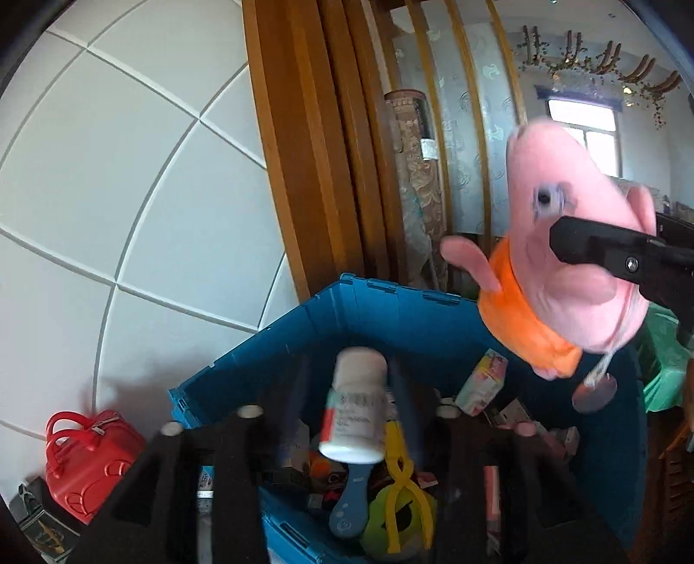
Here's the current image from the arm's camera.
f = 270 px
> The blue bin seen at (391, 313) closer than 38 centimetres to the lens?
No.
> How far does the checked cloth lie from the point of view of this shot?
Not visible.
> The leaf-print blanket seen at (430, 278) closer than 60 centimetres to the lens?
No leaf-print blanket in view.
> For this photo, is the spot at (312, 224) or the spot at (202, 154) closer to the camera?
The spot at (202, 154).
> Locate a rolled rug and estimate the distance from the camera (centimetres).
(411, 172), 102.0 centimetres
